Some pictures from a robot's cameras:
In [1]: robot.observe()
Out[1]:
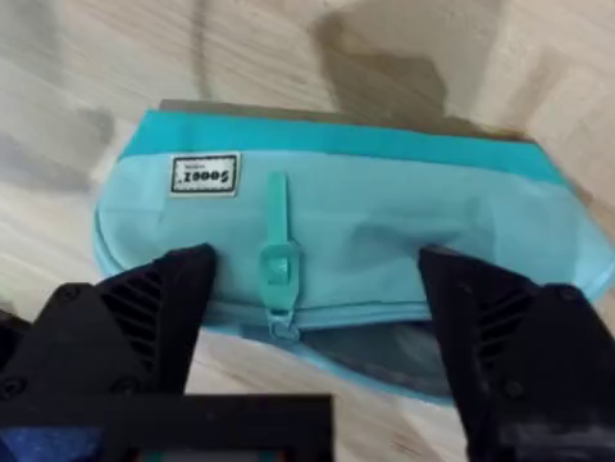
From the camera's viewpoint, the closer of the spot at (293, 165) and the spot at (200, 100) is the spot at (293, 165).
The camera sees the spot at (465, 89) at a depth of 8.8 inches.
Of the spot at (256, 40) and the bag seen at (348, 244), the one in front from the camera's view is the bag seen at (348, 244).
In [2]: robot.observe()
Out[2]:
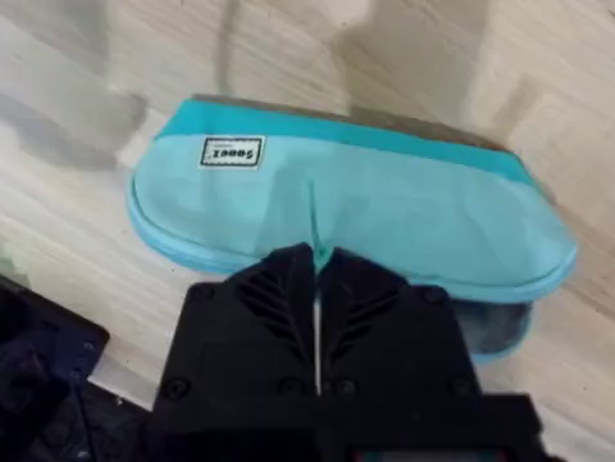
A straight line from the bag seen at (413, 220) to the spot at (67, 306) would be 11.9 inches long.
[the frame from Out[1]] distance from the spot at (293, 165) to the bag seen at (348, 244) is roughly 1.8 inches
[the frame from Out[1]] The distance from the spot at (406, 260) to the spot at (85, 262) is 8.9 inches.
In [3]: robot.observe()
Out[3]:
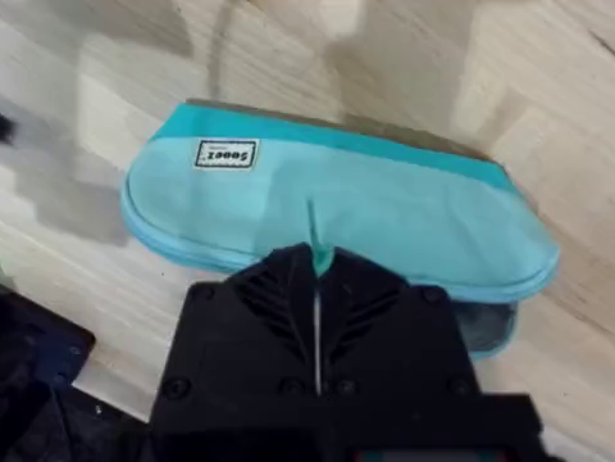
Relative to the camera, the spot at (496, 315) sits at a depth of 9.3 inches.
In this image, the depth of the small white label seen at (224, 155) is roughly 9.9 inches.
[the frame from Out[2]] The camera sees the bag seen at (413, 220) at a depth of 8.7 inches.
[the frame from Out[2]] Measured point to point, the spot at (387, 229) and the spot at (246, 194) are 2.7 inches apart.
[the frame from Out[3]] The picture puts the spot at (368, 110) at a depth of 11.0 inches.
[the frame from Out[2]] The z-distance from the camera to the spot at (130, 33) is 10.6 inches.
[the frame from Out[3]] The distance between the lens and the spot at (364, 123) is 11.1 inches.
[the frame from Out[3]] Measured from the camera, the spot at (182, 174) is 9.7 inches away.
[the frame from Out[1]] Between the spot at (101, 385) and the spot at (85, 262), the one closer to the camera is the spot at (101, 385).
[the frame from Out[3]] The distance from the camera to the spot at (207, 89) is 11.2 inches.
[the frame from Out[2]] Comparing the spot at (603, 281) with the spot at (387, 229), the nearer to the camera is the spot at (387, 229).
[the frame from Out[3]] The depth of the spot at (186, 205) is 9.1 inches.
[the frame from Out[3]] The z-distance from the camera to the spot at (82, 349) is 15.3 inches.
